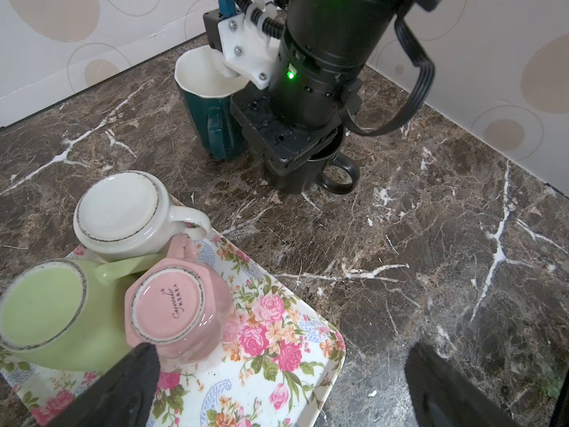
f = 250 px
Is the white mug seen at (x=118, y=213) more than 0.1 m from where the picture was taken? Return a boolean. true
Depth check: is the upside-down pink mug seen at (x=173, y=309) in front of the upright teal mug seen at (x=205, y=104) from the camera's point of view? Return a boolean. true
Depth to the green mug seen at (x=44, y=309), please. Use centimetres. 17.0 cm
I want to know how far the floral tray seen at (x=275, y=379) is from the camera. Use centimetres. 25.2 cm
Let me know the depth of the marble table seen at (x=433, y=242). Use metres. 0.335 m
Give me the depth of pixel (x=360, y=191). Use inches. 14.1 in
